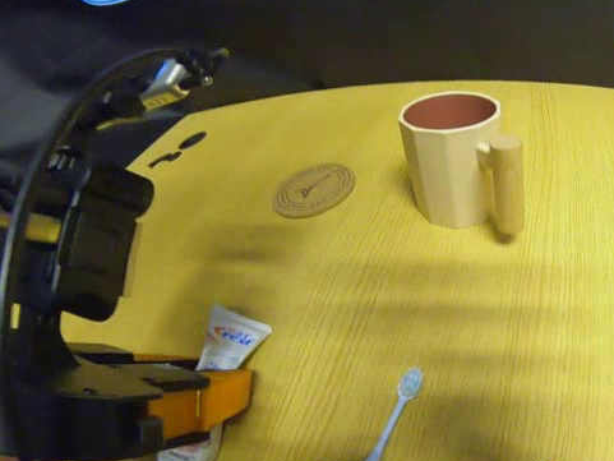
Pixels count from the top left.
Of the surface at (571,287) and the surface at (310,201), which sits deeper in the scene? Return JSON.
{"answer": "surface at (310,201)"}
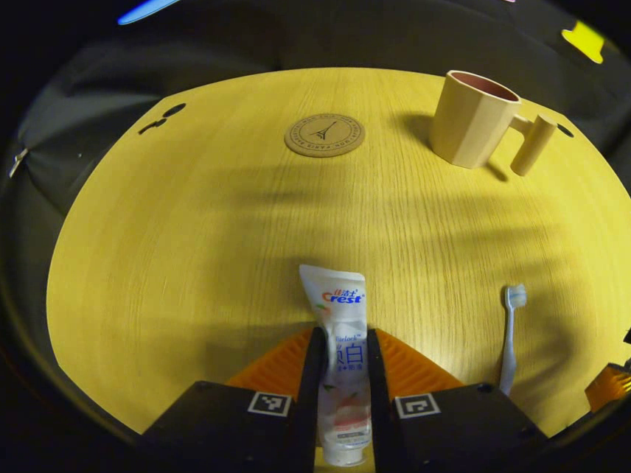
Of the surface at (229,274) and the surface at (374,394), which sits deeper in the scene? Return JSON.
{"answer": "surface at (229,274)"}
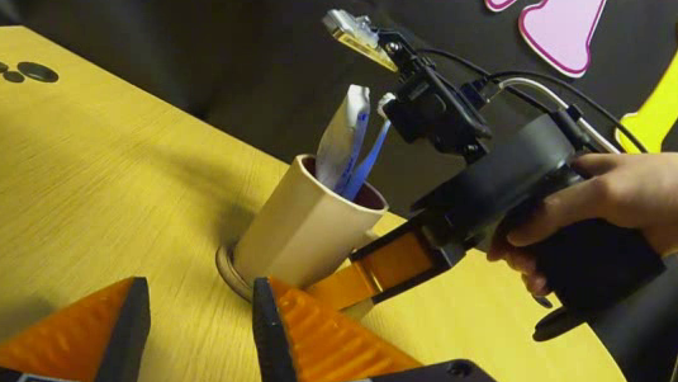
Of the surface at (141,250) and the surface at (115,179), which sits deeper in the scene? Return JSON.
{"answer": "surface at (115,179)"}
